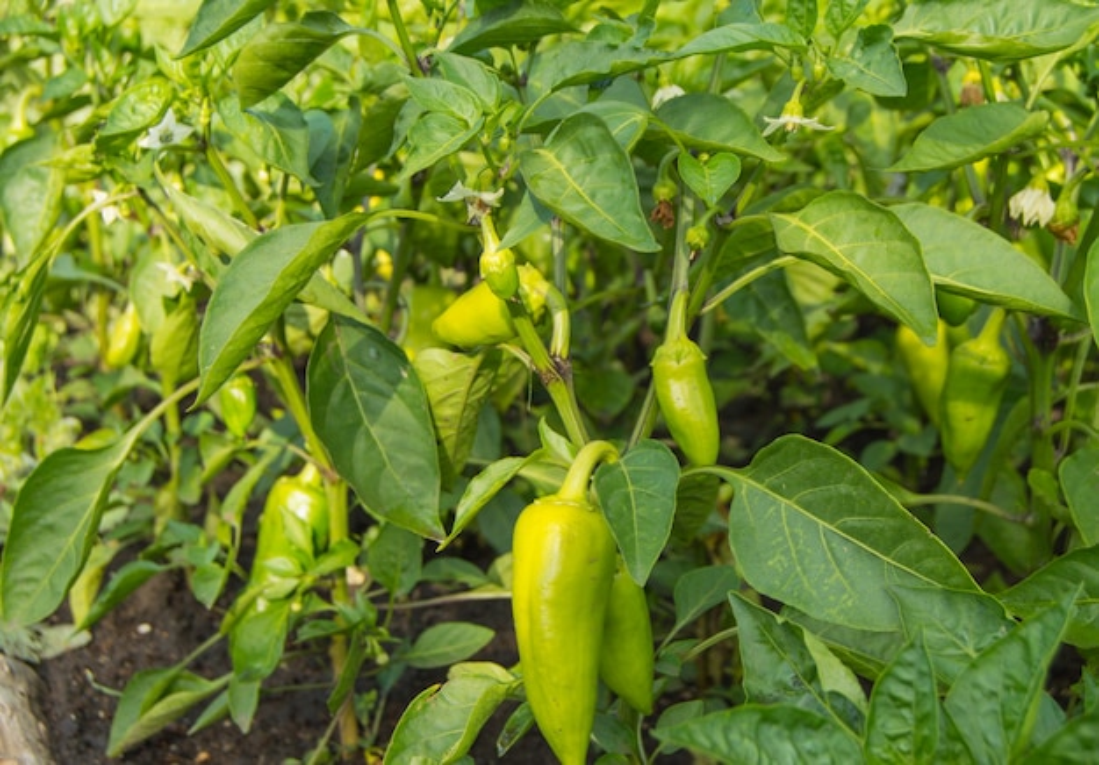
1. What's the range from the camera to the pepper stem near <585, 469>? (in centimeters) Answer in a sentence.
Seen from the camera, the pepper stem near <585, 469> lies at a depth of 76.9 cm.
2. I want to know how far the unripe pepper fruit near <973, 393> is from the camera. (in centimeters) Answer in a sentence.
Measured from the camera, the unripe pepper fruit near <973, 393> is 93.1 cm away.
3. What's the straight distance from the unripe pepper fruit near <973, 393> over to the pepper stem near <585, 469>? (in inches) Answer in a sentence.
The distance from the unripe pepper fruit near <973, 393> to the pepper stem near <585, 469> is 9.9 in.
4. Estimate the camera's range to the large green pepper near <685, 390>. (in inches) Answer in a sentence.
The estimated depth of the large green pepper near <685, 390> from the camera is 31.2 in.
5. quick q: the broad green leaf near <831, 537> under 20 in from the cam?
No
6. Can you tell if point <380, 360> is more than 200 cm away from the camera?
No
